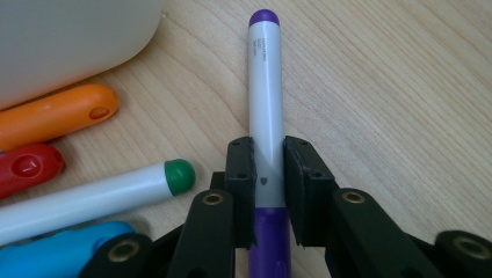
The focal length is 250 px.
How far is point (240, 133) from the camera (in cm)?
11.3
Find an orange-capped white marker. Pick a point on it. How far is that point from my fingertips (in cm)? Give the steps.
Where the fingertips would meet: at (265, 153), depth ≈ 11.2 cm
Orange-capped white marker: at (36, 122), depth ≈ 9.8 cm
Ahead = object depth - fingertip depth = 9.8 - 11.2 = -1.4 cm
Right of the fingertips ≈ -9.0 cm
Down from the fingertips ≈ -1.3 cm
Straight-line distance = √(ahead² + right² + down²) = √((-1.4)² + (-9.0)² + (-1.3)²) = 9.2 cm
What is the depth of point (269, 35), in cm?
9.5
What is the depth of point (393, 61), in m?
0.126
